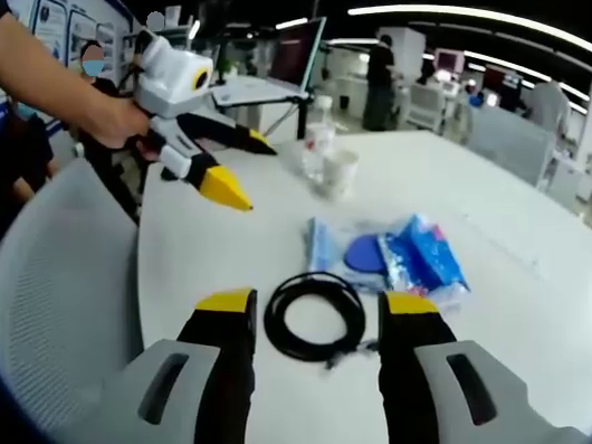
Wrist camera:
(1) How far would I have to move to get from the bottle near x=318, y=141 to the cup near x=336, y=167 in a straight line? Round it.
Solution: The distance is about 9 centimeters.
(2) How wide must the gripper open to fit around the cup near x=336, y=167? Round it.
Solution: Maybe 6 centimeters.
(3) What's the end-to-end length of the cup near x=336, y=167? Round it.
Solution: Roughly 10 centimeters.
